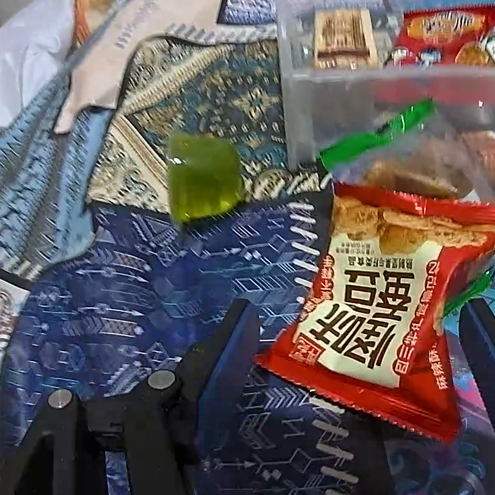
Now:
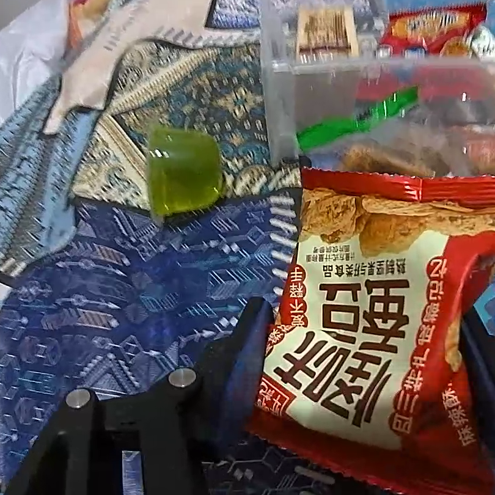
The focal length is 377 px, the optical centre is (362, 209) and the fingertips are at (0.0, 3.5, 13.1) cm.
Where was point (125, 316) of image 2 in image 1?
[149, 323]
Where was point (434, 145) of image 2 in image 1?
[454, 162]
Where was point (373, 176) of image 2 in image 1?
[389, 193]
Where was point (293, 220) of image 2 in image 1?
[314, 228]
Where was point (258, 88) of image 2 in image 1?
[274, 89]
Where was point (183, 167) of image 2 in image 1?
[203, 174]
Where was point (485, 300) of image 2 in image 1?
out of view
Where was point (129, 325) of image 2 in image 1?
[154, 331]
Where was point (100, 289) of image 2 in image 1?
[123, 297]
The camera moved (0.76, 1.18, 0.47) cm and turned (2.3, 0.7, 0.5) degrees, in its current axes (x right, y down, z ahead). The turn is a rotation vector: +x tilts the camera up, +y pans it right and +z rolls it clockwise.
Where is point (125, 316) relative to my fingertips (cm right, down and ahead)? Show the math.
Same point in image 1: (149, 323)
Lens distortion: noticeable, but triangulation still works here
Corrected for the turn = (149, 323) rotated by (-2.3, -0.7, -0.5) degrees = (141, 343)
Disparity in y = 343 - 316 = 27 px
Pixels from centre = 343 - 209 = 134 px
Depth = (focal length * move down - pixels from centre * move ahead) / disparity = (377 * 1.18 - 134 * 0.47) / 27 = (444.86 - 62.98) / 27 = 381.88 / 27 = 14.1 cm
Right of the camera: about -10.7 cm
Down from the camera: about 4.9 cm
From the fingertips = (right, down, depth) - fingertips = (-10.7, 4.9, 14.1) - (0.0, 3.5, 13.1) = (-10.7, 1.4, 1.0) cm
Would closing now pinch that exact spot? no
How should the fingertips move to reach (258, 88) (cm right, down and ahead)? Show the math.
Same point in image 1: (274, 89)
Lens distortion: noticeable, but triangulation still works here
Corrected for the turn = (274, 89) rotated by (-2.3, -0.7, -0.5) degrees = (269, 106)
Disparity in y = 106 - 88 = 18 px
Pixels from centre = 106 - 209 = -103 px
Depth = (focal length * move down - pixels from centre * move ahead) / disparity = (377 * 1.18 - (-103) * 0.47) / 18 = (444.86 - (-48.41)) / 18 = 493.27 / 18 = 27.4 cm
Right of the camera: about -8.0 cm
Down from the camera: about -9.3 cm
From the fingertips = (right, down, depth) - fingertips = (-8.0, -9.3, 27.4) - (0.0, 3.5, 13.1) = (-8.0, -12.8, 14.3) cm
Would closing now pinch that exact spot? no
